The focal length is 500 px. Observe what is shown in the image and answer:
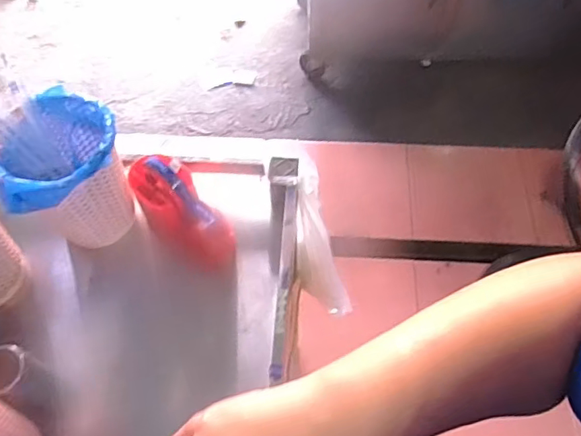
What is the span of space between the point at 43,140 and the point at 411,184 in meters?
1.344

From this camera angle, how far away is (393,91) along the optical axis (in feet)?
6.831

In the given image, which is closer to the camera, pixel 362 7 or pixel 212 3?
pixel 362 7

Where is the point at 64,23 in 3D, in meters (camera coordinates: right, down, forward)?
(-1.030, -0.882, 2.327)

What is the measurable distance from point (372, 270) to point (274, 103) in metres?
0.821

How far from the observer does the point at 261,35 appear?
2.229m

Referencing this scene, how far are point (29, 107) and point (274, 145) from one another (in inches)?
44.90

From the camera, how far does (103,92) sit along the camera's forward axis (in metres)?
2.076

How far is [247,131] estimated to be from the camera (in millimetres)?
1903

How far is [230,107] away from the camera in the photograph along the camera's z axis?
1981 millimetres

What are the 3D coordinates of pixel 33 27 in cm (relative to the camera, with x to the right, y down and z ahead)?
(-116.4, -85.7, 230.7)

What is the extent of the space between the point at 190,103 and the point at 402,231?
98.4 cm

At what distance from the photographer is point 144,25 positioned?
7.690 feet

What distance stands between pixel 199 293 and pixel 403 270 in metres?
1.004

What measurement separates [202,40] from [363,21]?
30.69 inches

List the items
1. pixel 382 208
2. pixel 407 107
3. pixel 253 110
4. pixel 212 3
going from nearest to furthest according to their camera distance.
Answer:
pixel 382 208
pixel 253 110
pixel 407 107
pixel 212 3

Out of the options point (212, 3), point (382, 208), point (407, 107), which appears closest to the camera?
point (382, 208)

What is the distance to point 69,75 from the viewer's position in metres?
2.118

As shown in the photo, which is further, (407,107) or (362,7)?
(407,107)

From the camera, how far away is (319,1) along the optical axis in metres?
1.801

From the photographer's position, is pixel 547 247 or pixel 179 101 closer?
pixel 547 247

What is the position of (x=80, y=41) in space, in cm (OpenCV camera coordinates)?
(-93.1, -77.9, 225.5)

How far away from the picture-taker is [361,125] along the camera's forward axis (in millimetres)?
2152
